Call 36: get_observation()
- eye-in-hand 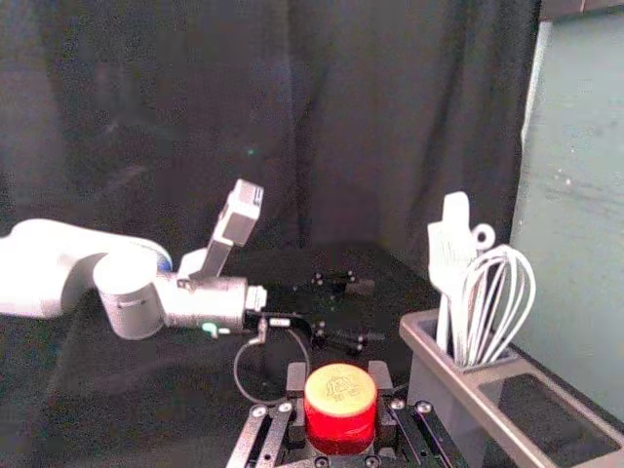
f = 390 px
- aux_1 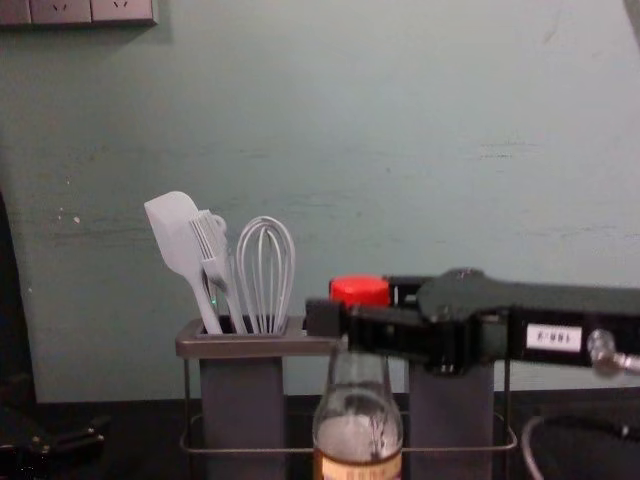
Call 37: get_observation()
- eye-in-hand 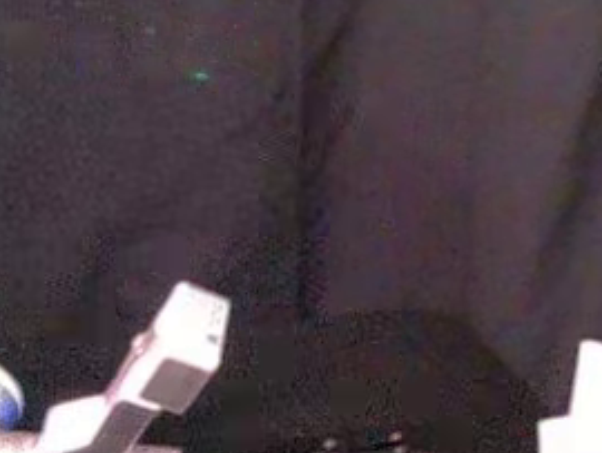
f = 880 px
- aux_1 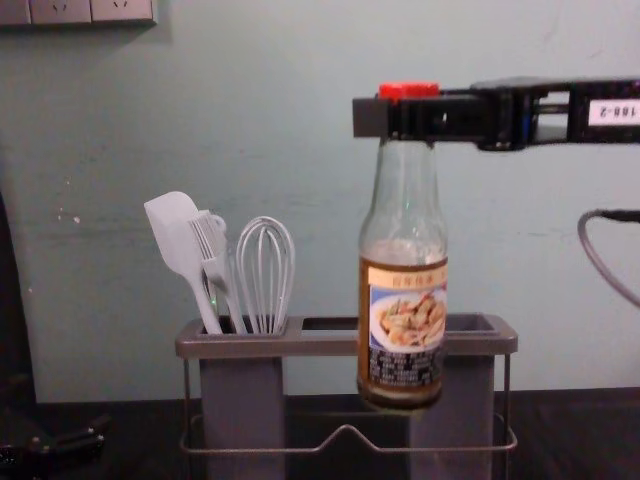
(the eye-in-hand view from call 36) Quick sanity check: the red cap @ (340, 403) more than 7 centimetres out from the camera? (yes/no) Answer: Yes
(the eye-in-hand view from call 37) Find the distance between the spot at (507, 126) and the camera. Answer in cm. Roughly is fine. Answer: 88 centimetres
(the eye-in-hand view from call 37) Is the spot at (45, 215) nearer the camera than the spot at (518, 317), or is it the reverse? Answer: The spot at (45, 215)
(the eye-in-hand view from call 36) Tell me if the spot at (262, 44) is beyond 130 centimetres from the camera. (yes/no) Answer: No
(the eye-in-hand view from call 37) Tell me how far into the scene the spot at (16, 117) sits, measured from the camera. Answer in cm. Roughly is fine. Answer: 79 centimetres
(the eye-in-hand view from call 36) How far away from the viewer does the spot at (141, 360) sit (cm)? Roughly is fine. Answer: 50 centimetres
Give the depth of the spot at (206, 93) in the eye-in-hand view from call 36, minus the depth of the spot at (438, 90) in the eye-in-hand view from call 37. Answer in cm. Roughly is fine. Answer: -15 centimetres
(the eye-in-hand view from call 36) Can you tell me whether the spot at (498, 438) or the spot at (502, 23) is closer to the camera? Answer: The spot at (498, 438)
